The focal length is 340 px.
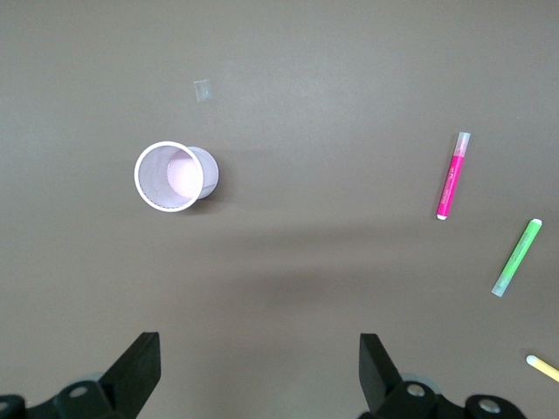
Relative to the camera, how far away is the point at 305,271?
547mm

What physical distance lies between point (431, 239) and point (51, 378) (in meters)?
0.705

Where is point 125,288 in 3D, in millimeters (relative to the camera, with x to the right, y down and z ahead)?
(-265, 127, 569)

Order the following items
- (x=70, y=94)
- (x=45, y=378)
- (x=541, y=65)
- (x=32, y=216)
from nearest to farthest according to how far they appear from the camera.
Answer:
1. (x=541, y=65)
2. (x=70, y=94)
3. (x=32, y=216)
4. (x=45, y=378)

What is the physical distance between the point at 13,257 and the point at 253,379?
1.508ft

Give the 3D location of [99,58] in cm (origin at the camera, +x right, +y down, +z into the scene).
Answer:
(-27.7, -23.4, 50.7)

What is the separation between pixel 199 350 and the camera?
1.905 ft

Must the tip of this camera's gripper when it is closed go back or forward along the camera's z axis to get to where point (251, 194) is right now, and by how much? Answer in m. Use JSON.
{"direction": "forward", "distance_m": 0.366}

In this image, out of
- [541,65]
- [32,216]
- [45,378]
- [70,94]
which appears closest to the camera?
[541,65]

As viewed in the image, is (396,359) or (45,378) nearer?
(396,359)

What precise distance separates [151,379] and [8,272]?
60.1 centimetres

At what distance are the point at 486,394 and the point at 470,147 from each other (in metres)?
0.412

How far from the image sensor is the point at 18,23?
1.653 ft

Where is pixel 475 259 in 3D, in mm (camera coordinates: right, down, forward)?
(304, 73, 528)

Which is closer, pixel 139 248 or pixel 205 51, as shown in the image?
pixel 205 51

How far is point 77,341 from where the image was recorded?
1.938 ft

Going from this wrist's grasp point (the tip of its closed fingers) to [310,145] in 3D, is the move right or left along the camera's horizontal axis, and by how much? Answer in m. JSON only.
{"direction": "right", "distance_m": 0.053}

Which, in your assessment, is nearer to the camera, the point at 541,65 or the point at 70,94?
the point at 541,65

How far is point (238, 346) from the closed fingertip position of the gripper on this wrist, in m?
0.448

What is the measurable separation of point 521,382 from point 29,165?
883 mm

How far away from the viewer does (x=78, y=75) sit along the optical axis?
1.681 feet

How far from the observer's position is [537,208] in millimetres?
510

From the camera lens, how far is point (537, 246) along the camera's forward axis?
0.519 m

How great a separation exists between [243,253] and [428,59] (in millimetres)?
400

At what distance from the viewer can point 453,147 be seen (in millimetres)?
502

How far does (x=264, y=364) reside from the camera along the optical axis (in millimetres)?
578

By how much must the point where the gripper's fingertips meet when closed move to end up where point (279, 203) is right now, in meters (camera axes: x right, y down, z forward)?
(0.005, -0.077, 0.366)
